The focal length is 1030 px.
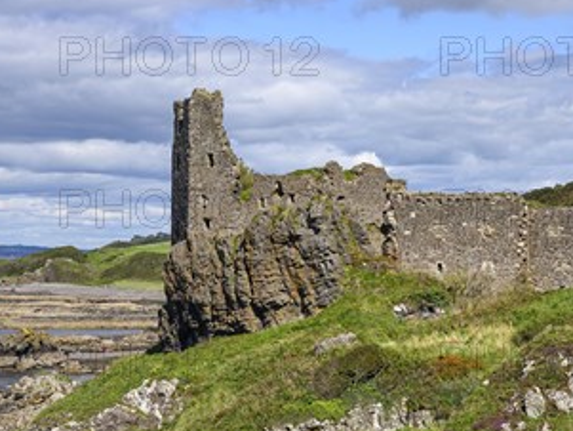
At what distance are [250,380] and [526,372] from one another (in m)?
13.3

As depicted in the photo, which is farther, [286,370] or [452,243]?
[452,243]

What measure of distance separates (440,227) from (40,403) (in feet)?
85.7

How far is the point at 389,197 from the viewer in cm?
5045

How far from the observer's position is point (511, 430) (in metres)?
29.4

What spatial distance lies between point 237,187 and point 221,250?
3.31 metres

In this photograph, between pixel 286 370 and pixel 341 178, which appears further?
pixel 341 178

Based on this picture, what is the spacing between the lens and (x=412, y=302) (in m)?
47.2

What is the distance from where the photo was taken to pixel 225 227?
5144 centimetres

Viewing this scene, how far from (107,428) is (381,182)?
1852 cm

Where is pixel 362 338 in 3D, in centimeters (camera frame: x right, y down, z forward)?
(316, 510, 4266)

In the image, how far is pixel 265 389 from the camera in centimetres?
3958

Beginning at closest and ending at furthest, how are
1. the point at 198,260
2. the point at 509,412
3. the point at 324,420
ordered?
the point at 509,412
the point at 324,420
the point at 198,260

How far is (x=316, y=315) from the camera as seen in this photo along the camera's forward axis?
1902 inches

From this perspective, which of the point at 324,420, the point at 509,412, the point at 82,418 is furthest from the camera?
the point at 82,418

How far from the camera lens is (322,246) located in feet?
161

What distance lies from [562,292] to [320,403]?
14217 mm

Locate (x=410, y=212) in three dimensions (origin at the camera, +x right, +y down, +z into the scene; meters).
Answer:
(5.99, -0.12, 50.21)

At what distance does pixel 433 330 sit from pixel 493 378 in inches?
388

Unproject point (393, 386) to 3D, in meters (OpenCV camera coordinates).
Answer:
(3.90, 6.24, 37.57)

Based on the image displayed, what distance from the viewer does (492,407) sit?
102ft

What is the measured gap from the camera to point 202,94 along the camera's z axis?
51098 mm
